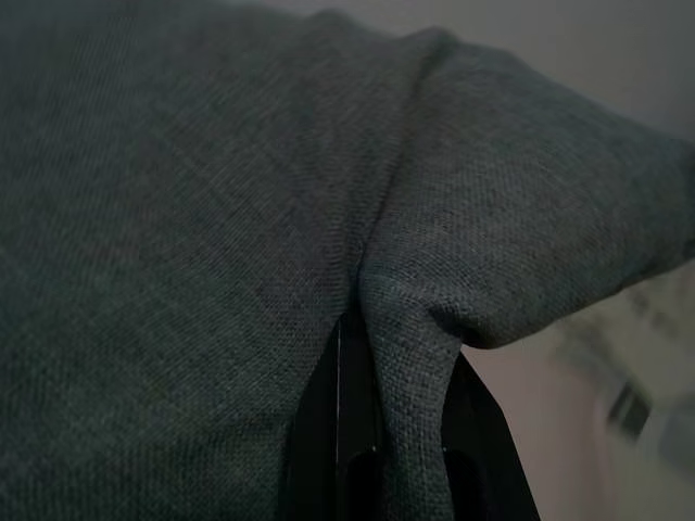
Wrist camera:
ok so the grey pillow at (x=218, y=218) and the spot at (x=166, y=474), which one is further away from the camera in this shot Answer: The grey pillow at (x=218, y=218).
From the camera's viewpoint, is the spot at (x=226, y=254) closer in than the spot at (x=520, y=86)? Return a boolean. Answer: True
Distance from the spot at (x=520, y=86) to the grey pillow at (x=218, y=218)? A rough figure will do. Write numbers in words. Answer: Nine centimetres.
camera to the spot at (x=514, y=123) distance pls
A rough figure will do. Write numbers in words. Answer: Eleven centimetres.
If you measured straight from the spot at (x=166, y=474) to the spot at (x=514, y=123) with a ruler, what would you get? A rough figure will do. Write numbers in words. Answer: Ten centimetres.
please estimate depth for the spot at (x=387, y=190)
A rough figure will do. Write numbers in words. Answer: Eleven centimetres.
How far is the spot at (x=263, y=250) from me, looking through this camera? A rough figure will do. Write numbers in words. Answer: Nine centimetres.
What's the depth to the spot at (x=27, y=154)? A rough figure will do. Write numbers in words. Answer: Nine centimetres.
